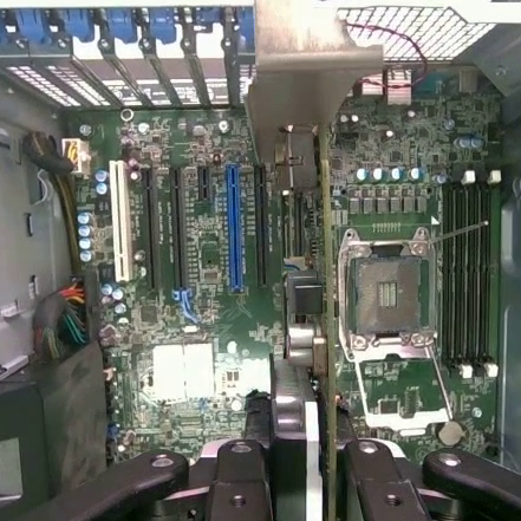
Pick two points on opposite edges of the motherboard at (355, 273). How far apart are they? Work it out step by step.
Physical size ≈ 30.7 cm
Edges: (97, 295), (498, 262)
Size in the image = sqrt((498 - 97)^2 + (295 - 262)^2) = 402 px
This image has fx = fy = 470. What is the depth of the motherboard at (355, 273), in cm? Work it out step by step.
Depth = focal length * physical size / size in the image = 470 * 30.7 / 402 = 35.9 cm
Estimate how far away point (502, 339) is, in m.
0.364
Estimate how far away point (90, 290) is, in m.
0.330
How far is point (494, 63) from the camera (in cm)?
28.5
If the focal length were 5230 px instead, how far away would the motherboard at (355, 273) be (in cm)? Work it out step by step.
Depth = focal length * physical size / size in the image = 5230 * 30.7 / 402 = 399.4 cm
